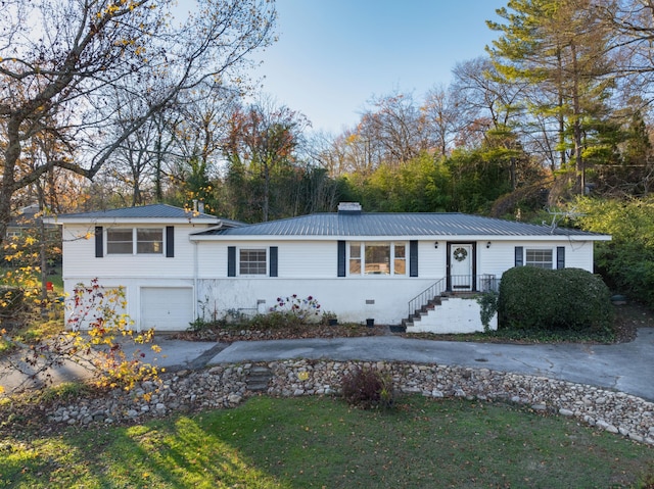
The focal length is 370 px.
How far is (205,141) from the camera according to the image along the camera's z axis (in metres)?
8.97

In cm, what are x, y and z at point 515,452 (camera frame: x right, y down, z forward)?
(277, 306, 545)

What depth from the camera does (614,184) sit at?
18.7 m

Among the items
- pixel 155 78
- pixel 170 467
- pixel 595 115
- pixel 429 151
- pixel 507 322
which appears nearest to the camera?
pixel 170 467

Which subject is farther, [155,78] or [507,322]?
[507,322]

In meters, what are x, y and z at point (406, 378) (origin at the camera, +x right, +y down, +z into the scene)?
(1.71, 2.89, 8.02)

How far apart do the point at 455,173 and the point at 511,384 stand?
672 inches

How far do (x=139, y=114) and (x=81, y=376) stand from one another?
624 centimetres

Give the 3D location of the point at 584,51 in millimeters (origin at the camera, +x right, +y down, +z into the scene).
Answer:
(11208, -8423, 16188)

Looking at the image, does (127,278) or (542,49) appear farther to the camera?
(542,49)

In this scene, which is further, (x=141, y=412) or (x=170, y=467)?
(x=141, y=412)

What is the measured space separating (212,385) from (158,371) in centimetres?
159

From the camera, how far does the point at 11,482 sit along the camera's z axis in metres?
5.20

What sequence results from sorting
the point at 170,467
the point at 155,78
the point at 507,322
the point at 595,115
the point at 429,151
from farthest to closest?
1. the point at 429,151
2. the point at 595,115
3. the point at 507,322
4. the point at 155,78
5. the point at 170,467

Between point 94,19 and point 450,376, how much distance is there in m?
9.20

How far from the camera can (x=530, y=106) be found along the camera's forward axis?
19.9 m

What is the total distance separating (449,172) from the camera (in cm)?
2239

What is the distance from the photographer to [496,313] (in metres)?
11.6

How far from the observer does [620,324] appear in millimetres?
12359

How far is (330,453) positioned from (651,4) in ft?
60.0

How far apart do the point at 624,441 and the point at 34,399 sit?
35.7ft

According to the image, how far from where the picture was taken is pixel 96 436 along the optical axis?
642cm

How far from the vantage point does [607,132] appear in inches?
693
